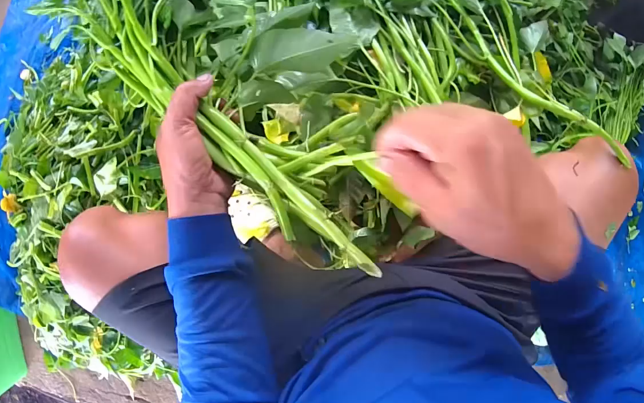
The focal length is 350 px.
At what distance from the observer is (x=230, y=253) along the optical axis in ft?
1.107

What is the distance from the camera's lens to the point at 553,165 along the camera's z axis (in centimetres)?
38.9

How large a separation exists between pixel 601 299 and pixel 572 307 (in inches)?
0.99

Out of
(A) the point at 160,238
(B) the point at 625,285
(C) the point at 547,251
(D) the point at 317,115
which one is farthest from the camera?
(B) the point at 625,285

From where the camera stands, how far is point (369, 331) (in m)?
0.310

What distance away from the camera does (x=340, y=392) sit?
262 millimetres

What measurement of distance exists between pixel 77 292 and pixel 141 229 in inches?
4.40

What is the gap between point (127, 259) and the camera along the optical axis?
312mm

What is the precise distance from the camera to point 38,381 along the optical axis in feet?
2.382

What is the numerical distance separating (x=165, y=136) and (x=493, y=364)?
1.170 feet

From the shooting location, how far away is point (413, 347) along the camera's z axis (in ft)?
0.911

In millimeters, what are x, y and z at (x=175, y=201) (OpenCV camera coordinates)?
(-138, -3, 313)

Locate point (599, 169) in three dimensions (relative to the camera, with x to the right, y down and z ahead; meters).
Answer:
(0.345, -0.055, 0.341)

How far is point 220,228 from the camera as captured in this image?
13.54 inches

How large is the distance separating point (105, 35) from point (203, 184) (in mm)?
228

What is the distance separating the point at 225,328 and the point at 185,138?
0.603 ft

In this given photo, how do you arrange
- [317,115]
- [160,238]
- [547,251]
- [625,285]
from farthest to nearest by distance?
[625,285]
[317,115]
[160,238]
[547,251]

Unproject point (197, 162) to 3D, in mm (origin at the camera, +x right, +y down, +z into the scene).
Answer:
(-115, -38, 313)

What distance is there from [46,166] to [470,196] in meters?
0.716

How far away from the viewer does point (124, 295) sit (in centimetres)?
32.2

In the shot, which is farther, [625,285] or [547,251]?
[625,285]

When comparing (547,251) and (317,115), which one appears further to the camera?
(317,115)
